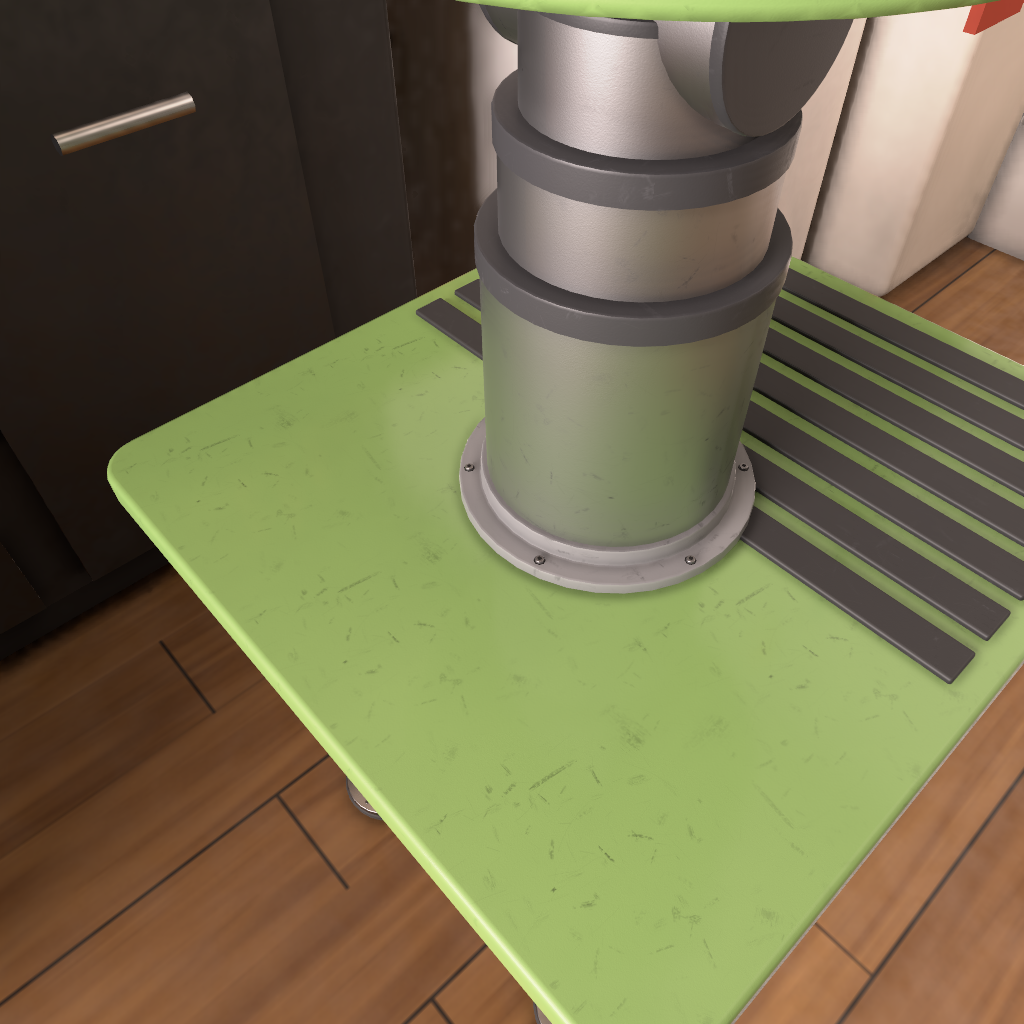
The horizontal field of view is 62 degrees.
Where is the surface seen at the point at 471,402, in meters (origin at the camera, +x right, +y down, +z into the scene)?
(-0.030, -0.082, 0.638)

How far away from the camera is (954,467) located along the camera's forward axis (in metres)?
0.589

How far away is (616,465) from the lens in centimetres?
46.2

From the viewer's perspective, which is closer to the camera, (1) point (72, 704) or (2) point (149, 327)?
(2) point (149, 327)

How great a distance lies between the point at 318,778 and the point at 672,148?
831 mm

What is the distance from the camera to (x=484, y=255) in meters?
0.425

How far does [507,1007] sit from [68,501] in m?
0.724

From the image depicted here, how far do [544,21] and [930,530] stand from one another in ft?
1.267

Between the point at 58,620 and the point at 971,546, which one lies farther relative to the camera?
the point at 58,620

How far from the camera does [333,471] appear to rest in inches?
23.25

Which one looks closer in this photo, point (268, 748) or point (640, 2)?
point (640, 2)

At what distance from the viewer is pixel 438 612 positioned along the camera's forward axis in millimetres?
511

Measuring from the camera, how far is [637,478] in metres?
0.469

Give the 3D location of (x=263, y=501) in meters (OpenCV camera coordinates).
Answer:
(-0.166, -0.007, 0.572)

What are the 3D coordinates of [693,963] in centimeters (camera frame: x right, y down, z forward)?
(8.1, 20.1, 38.2)

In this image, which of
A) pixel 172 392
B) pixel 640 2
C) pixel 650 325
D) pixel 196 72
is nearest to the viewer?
pixel 640 2

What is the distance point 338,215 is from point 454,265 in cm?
41.6

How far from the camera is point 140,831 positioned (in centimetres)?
94.5

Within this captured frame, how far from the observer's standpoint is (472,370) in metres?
0.663

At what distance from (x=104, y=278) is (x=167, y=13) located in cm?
25.6

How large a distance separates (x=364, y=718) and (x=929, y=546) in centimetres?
36.4

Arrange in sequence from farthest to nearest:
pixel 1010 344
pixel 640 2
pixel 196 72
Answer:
1. pixel 1010 344
2. pixel 196 72
3. pixel 640 2

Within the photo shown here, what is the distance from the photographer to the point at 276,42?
2.819ft
